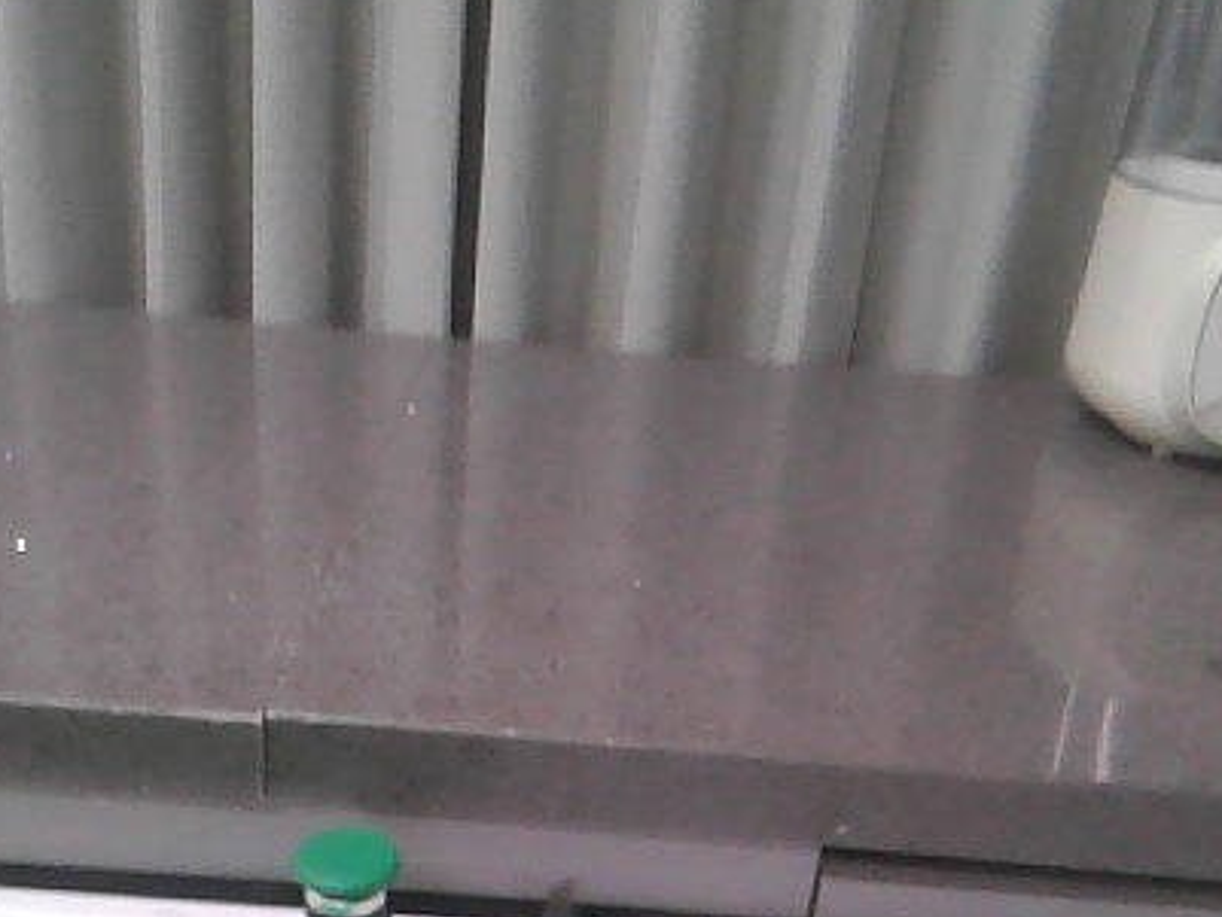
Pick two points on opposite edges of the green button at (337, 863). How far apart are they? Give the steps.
True size ≈ 3.7 cm
Edge pixels: (294, 863), (397, 863)
Apparent size = 397 − 294 = 103 px
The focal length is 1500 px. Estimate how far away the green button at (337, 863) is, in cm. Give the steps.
Depth = focal length × true size ÷ apparent size = 1500 × 3.7 ÷ 103 = 53.9 cm
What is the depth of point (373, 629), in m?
0.658
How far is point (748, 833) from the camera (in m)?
0.592
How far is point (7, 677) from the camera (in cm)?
59.4
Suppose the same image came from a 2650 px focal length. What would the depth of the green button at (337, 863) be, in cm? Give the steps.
Depth = focal length × true size ÷ apparent size = 2650 × 3.7 ÷ 103 = 95.2 cm
